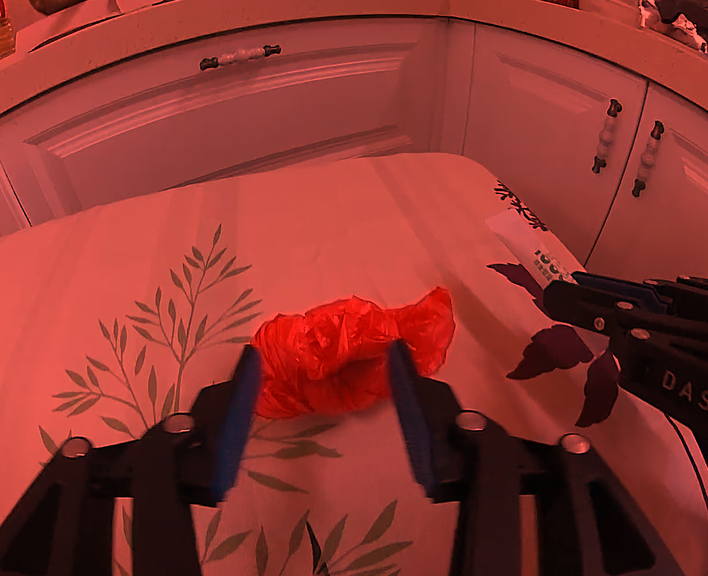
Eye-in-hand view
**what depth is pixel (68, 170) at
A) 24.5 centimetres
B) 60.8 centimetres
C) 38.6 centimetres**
C) 38.6 centimetres

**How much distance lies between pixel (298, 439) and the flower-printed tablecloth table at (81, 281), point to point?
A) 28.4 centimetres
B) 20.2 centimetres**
B) 20.2 centimetres

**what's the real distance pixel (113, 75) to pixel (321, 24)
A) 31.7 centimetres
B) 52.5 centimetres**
A) 31.7 centimetres

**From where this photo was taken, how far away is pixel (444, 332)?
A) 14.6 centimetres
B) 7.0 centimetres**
A) 14.6 centimetres

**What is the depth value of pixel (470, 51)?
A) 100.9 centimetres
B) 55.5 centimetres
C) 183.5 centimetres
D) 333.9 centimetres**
B) 55.5 centimetres

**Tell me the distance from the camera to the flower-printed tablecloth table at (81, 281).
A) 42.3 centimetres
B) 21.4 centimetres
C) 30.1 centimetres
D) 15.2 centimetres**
B) 21.4 centimetres

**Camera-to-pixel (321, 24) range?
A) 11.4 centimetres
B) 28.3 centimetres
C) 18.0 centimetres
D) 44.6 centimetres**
D) 44.6 centimetres

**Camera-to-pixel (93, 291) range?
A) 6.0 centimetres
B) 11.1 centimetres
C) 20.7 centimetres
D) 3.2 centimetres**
C) 20.7 centimetres

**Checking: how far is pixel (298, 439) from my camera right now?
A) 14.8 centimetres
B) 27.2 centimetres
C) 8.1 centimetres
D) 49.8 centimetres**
A) 14.8 centimetres

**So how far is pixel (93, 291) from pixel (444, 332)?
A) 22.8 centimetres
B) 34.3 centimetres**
A) 22.8 centimetres

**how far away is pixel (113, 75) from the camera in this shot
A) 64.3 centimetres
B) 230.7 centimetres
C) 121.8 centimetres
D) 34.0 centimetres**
D) 34.0 centimetres

